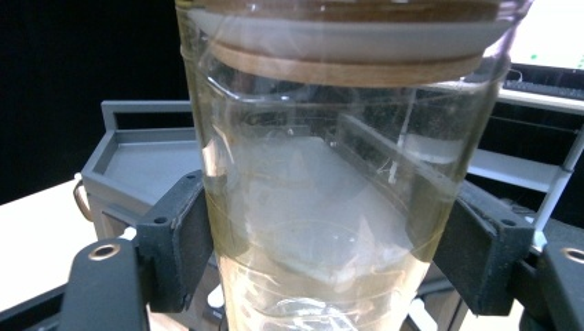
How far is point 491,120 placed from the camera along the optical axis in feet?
5.51

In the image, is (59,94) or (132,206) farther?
(59,94)

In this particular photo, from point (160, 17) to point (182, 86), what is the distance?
0.32 meters

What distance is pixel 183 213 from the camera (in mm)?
73

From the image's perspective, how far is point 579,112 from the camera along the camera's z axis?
1176 mm

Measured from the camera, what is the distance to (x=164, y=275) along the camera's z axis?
7.1cm

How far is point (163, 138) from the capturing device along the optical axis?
408mm

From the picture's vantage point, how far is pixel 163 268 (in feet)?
0.23

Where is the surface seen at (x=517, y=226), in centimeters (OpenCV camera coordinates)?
(5.1, 1.4, 6.7)

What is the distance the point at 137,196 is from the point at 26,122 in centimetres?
105.0

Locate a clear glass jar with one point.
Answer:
[331,171]

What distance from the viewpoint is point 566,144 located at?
153.2 centimetres

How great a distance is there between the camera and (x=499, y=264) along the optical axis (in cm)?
6.9

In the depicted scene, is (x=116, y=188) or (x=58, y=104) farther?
(x=58, y=104)

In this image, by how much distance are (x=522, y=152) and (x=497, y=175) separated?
6.90 inches

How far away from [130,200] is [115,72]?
45.77 inches

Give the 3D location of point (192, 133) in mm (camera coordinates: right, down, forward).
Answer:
(-139, -45, 418)

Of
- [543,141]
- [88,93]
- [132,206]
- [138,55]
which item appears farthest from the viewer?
[543,141]
